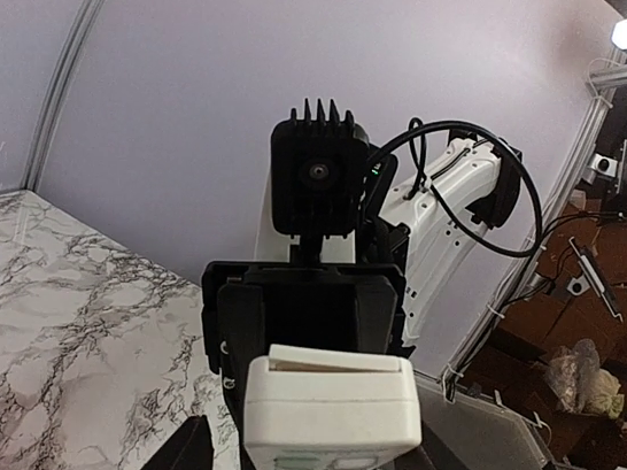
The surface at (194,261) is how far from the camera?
73.7 centimeters
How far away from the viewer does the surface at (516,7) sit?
60.7 centimeters
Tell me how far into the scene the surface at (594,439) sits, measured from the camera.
169.4 centimeters
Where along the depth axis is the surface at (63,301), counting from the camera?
45.6 centimeters
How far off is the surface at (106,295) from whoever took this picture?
52.3 centimeters
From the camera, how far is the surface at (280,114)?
67.5 centimeters
